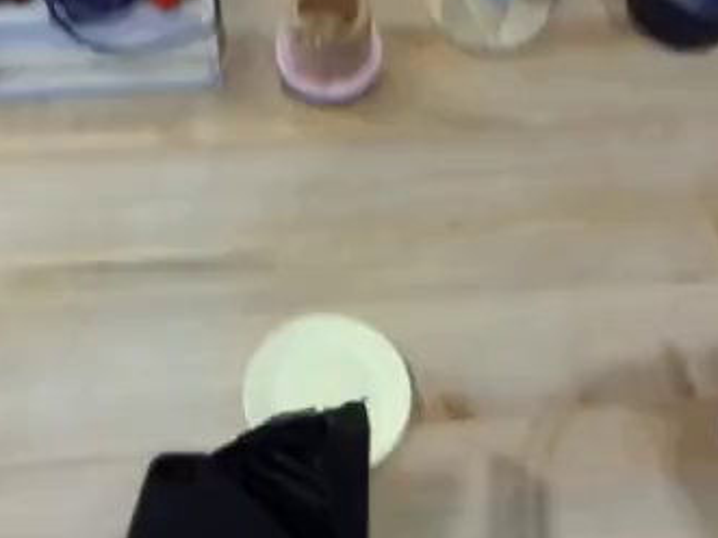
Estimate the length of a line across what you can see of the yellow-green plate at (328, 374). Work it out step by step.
True span: about 11.9 cm
Edge pixels: (253, 356), (416, 410)
Span in the image = sqrt((416 - 253)^2 + (410 - 356)^2) = 172 px
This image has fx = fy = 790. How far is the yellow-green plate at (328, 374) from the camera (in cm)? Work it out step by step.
Depth = focal length * true span / span in the image = 790 * 11.9 / 172 = 54.7 cm
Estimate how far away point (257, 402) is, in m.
0.545
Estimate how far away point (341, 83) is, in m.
0.584
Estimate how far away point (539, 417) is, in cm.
55.8
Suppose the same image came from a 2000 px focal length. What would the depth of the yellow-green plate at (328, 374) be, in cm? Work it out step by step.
Depth = focal length * true span / span in the image = 2000 * 11.9 / 172 = 138.4 cm
